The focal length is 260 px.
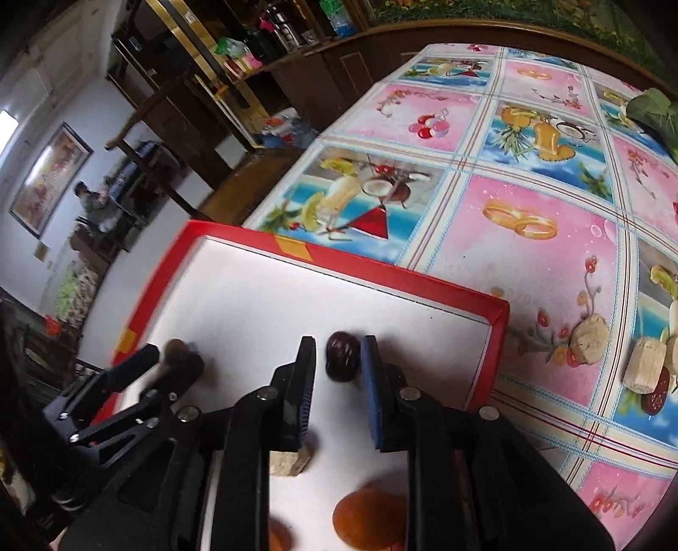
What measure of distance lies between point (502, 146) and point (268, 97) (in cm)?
195.9

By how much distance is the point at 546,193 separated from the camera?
13.1 cm

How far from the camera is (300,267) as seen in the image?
172 mm

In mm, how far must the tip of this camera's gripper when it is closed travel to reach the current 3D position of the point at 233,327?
81

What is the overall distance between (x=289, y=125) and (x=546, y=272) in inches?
64.33

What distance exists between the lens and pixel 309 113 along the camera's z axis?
52.49 inches

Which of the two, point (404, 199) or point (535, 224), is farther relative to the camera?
point (404, 199)

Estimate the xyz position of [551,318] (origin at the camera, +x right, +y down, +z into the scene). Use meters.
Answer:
(0.114, 0.021, 0.102)

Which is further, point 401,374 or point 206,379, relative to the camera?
point 206,379

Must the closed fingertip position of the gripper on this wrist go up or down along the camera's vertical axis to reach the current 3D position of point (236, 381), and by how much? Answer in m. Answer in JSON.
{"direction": "down", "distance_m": 0.027}

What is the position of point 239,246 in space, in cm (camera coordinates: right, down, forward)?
(-7.8, -2.7, 20.1)

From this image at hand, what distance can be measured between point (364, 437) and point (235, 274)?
0.482ft

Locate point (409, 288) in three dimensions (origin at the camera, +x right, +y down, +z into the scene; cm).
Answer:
(3.6, 0.4, 12.6)

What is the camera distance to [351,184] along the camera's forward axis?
7.95 inches

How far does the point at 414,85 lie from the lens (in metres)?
0.253

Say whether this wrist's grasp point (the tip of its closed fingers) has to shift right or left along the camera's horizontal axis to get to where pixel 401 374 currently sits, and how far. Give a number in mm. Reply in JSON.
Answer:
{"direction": "right", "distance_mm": 23}

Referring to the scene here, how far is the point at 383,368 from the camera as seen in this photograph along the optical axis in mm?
91

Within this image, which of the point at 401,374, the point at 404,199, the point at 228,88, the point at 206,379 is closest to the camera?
the point at 401,374

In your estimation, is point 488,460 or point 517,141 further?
point 517,141

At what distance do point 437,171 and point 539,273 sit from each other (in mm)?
108

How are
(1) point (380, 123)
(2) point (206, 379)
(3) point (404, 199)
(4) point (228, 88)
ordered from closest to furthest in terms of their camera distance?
1. (2) point (206, 379)
2. (3) point (404, 199)
3. (1) point (380, 123)
4. (4) point (228, 88)

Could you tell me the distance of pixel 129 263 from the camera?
2.489 m

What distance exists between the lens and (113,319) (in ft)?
6.751

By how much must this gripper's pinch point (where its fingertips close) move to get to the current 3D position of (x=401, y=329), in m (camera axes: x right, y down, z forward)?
(0.033, -0.010, 0.001)

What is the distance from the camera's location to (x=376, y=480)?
0.317 ft

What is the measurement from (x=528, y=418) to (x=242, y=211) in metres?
0.825

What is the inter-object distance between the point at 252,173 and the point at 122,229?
10.522 feet
